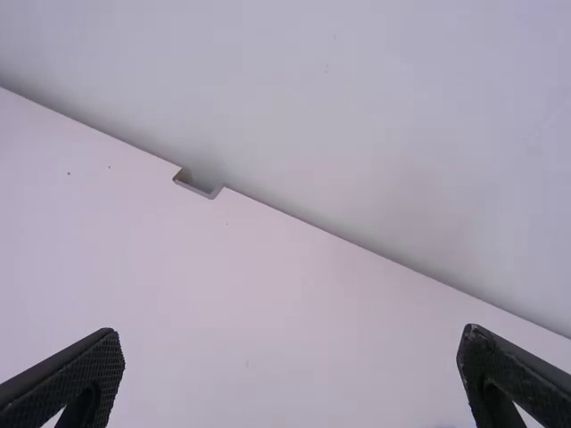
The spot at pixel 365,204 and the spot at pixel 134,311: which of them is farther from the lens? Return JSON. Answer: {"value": "spot at pixel 365,204"}
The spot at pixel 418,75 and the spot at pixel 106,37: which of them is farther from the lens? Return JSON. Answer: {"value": "spot at pixel 106,37"}
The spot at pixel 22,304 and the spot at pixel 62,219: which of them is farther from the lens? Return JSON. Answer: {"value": "spot at pixel 62,219"}
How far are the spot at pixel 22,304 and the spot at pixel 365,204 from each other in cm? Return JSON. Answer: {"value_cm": 38.6}
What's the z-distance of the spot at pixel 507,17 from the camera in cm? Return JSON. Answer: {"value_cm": 27.5}
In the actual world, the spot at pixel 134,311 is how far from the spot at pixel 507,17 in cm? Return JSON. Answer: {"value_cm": 42.2}
